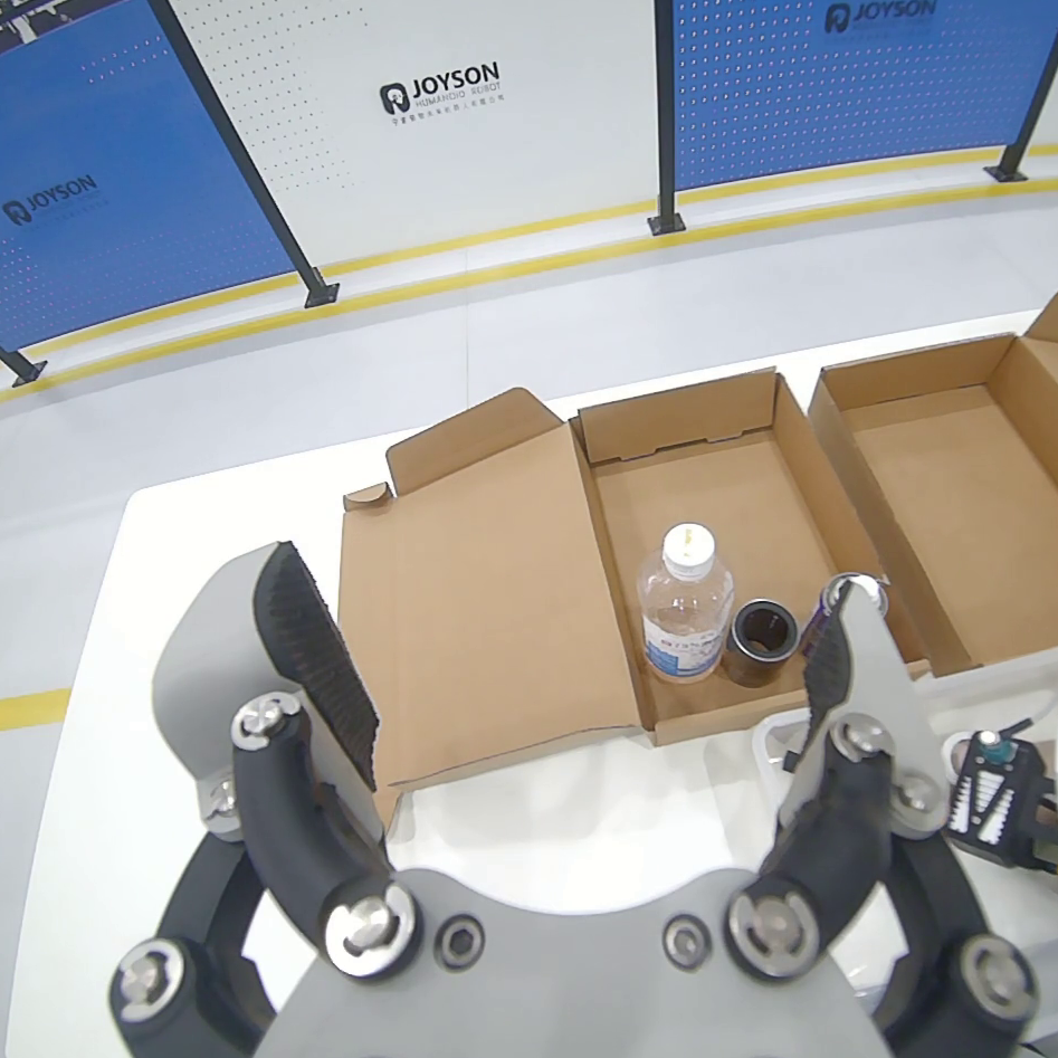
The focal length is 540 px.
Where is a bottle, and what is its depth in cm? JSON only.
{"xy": [687, 587], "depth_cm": 33.5}
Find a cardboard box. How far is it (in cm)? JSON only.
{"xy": [488, 583], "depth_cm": 48.2}
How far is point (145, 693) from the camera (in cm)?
51.7
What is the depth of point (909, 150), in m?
2.118
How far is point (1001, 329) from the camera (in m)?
0.613
